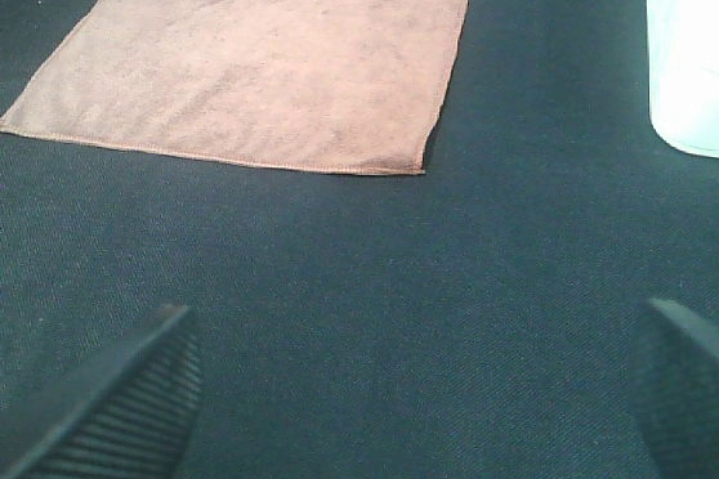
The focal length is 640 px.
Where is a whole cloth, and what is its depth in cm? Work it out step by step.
Position in the image: (258, 37)
Endpoints: (75, 26), (455, 58)
Apparent size = sqrt((455 - 75)**2 + (58 - 26)**2) = 381 px
Real size ~ 33.5 cm
Depth = focal length * real size / apparent size = 640 * 33.5 / 381 = 56.3 cm
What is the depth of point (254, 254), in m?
0.423
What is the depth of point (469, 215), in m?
0.442
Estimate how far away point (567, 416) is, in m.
0.356
